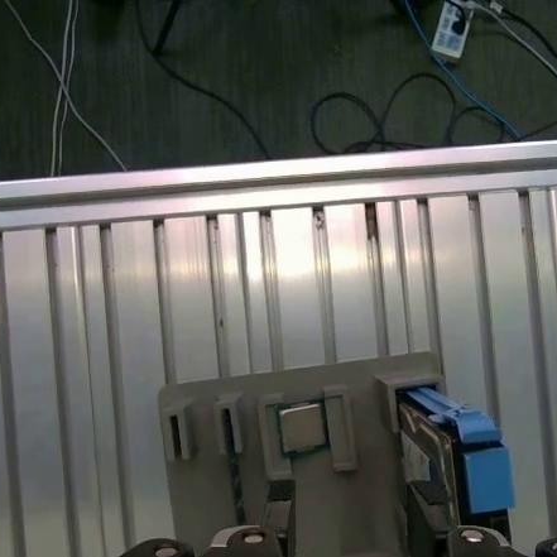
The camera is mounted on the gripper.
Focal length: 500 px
A robot computes the horizontal offset from the disk to the processor chip seen at (301, 428) in image pixels, with x increasing rightward. Is that offset negative or positive? -> Negative
Would choosing the disk be an error if the request was for whichever of the disk and the processor chip seen at (301, 428) is further left in the image? -> Yes
